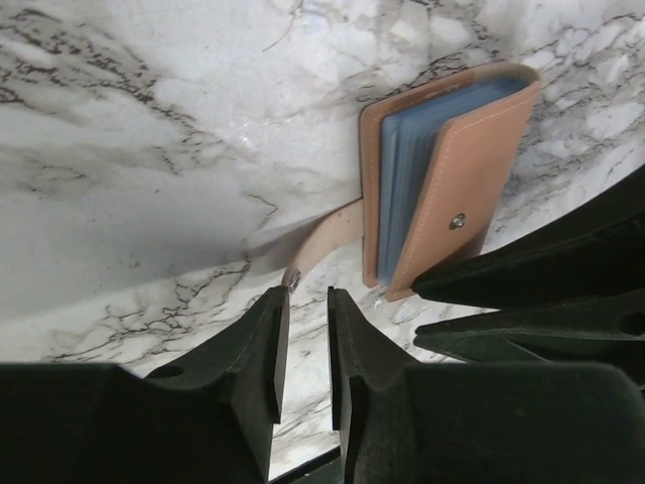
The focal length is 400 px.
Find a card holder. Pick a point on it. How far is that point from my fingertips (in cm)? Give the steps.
Where the fingertips would meet: pixel (307, 297), depth ~ 14.9 cm
Card holder: pixel (437, 143), depth ~ 13.0 cm
Forward = object depth - fingertip depth = 13.0 - 14.9 = -1.9 cm
Right of the fingertips ~ 4.4 cm
Down from the fingertips ~ -5.3 cm
Distance = sqrt(forward**2 + right**2 + down**2) = sqrt((-1.9)**2 + 4.4**2 + (-5.3)**2) = 7.1 cm
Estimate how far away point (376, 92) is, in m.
0.15
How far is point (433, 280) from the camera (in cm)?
18.7
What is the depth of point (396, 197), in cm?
16.7
